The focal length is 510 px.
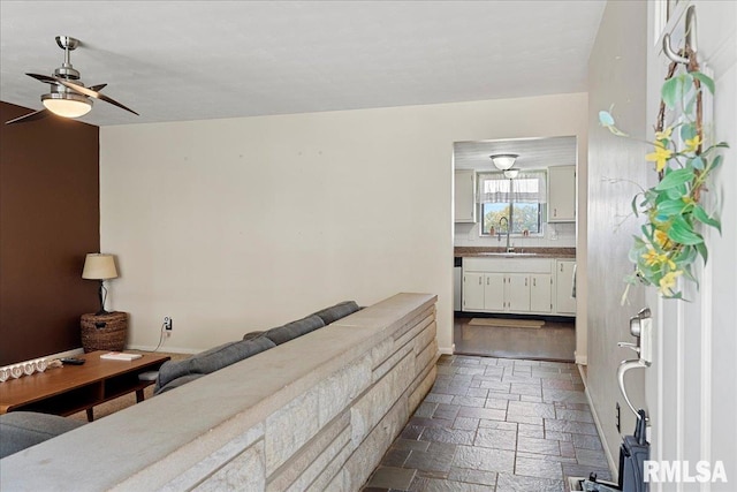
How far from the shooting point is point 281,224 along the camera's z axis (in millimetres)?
5645

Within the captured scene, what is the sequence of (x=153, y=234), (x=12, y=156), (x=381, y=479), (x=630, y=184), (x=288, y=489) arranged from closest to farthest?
(x=288, y=489) → (x=630, y=184) → (x=381, y=479) → (x=12, y=156) → (x=153, y=234)

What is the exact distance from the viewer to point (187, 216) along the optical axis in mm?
5953

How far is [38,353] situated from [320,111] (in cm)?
389

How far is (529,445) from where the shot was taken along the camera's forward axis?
2.86 m

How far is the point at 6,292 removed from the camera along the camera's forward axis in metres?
5.04

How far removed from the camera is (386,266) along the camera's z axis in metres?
5.33

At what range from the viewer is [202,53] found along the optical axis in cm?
373

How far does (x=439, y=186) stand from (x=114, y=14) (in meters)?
3.15

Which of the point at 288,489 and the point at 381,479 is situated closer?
the point at 288,489

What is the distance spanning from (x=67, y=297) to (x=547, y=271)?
610 centimetres

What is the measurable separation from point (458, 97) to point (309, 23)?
209 cm

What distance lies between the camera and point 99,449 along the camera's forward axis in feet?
3.29

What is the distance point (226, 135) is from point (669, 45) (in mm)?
5415

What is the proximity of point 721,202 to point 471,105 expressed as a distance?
14.8ft

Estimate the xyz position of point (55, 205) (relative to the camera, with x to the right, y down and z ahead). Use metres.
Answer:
(-3.42, -0.44, 5.61)

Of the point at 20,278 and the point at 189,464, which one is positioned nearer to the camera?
the point at 189,464

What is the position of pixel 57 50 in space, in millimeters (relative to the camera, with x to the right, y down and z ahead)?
(-2207, -1387, 3629)

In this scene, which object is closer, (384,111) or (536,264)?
(384,111)

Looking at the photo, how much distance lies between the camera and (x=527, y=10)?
301cm

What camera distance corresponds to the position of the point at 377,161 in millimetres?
5332

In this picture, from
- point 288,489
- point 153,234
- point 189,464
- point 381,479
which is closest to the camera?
point 189,464

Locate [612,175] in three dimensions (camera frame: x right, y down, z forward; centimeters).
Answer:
(119, -34, 249)
